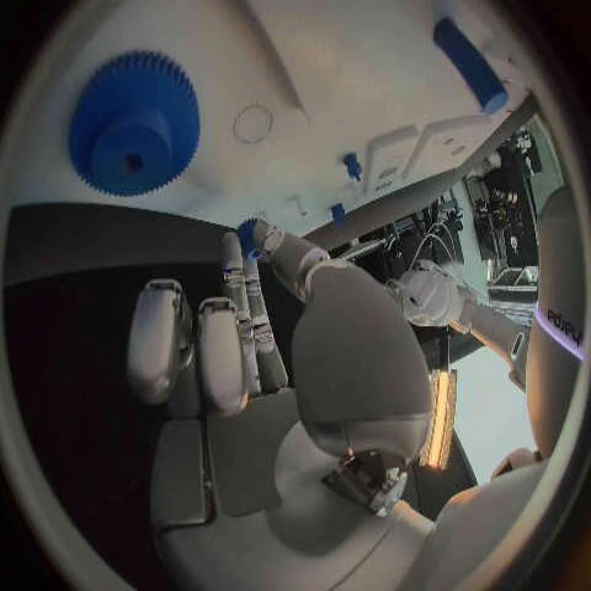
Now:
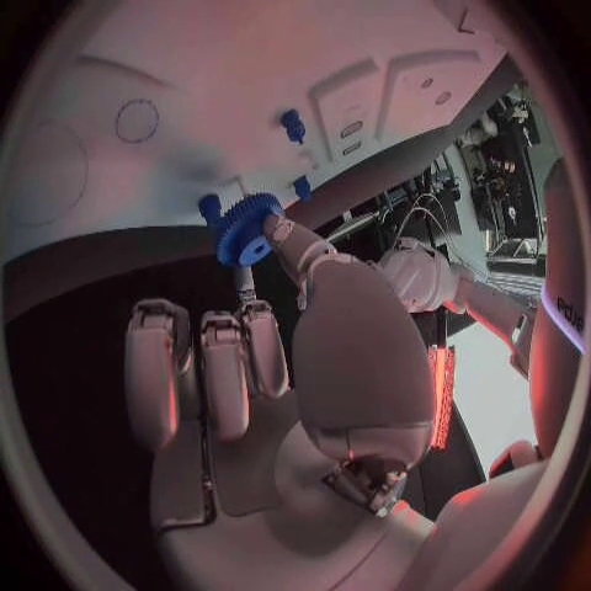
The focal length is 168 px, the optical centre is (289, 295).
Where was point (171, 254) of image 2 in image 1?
[209, 255]
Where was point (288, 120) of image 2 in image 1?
[349, 160]
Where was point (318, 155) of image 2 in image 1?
[357, 189]
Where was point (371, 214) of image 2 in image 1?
[378, 241]
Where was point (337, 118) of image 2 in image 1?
[382, 164]
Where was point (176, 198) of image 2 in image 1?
[244, 203]
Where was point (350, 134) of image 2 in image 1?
[386, 176]
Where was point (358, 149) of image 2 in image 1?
[388, 186]
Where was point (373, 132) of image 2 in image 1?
[401, 174]
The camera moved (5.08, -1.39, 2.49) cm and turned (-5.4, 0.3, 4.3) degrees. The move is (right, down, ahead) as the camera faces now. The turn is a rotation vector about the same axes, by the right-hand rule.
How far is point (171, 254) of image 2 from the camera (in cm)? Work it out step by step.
In image 1: (209, 255)
Lens distortion: too large to triangulate
Depth by eye: about 22.9 cm
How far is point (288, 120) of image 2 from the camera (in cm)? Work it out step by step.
In image 1: (349, 160)
Lens distortion: too large to triangulate
Depth by eye: about 10.1 cm
